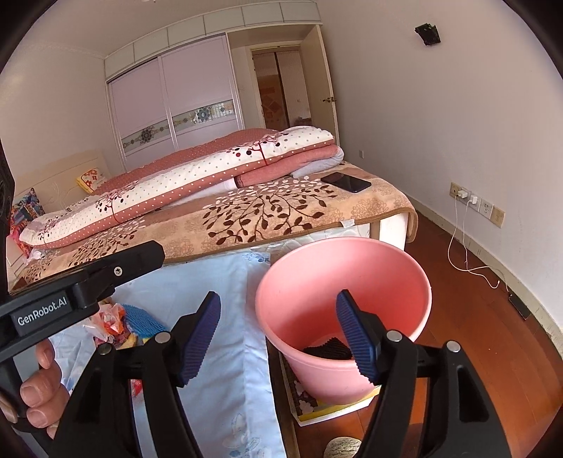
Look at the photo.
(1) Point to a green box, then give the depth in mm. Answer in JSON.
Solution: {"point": null, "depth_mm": null}
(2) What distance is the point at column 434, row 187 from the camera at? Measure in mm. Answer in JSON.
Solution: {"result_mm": 1154}
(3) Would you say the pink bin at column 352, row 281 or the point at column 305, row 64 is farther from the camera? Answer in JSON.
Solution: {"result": "point at column 305, row 64"}
